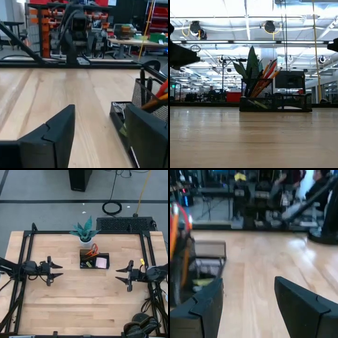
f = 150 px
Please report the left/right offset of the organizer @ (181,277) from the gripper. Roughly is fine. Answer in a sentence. That's 11 cm left.
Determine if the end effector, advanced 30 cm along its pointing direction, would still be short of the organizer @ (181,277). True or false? False
